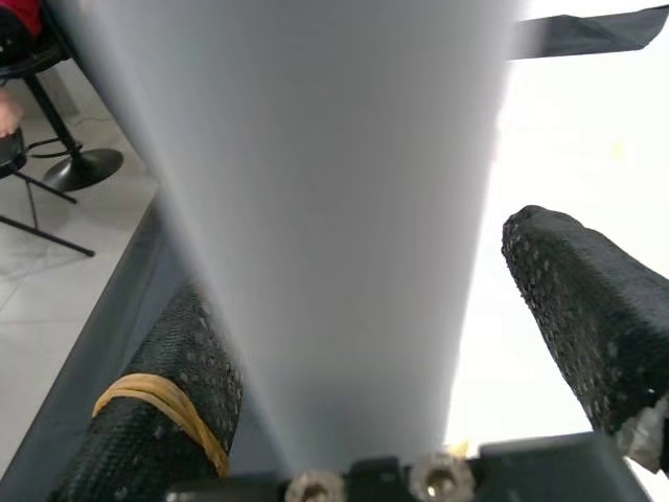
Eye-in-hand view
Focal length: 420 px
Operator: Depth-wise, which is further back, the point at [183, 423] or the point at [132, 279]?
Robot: the point at [132, 279]
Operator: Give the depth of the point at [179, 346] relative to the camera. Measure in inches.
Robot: 2.7 inches
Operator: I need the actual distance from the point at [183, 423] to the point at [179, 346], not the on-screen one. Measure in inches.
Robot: 0.5 inches
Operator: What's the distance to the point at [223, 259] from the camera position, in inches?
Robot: 2.4 inches
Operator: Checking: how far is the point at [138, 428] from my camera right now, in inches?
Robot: 2.4 inches
